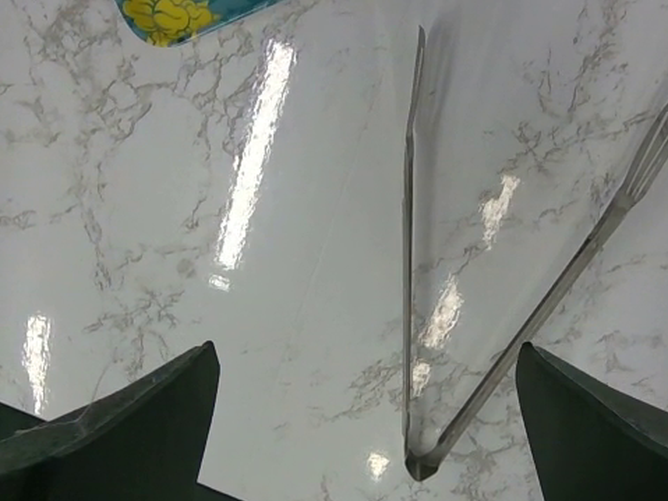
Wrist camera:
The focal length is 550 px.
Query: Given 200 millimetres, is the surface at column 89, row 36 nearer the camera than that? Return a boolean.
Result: False
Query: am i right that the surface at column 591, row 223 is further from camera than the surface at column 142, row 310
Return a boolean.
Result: False
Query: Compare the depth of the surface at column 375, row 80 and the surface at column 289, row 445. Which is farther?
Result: The surface at column 289, row 445
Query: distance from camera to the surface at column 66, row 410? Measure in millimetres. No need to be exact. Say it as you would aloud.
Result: Four hundred seventeen millimetres
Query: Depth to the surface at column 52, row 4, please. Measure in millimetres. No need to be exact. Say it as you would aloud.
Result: Three hundred twenty-six millimetres
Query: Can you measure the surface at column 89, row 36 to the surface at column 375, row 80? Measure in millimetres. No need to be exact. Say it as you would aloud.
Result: One hundred sixty-six millimetres
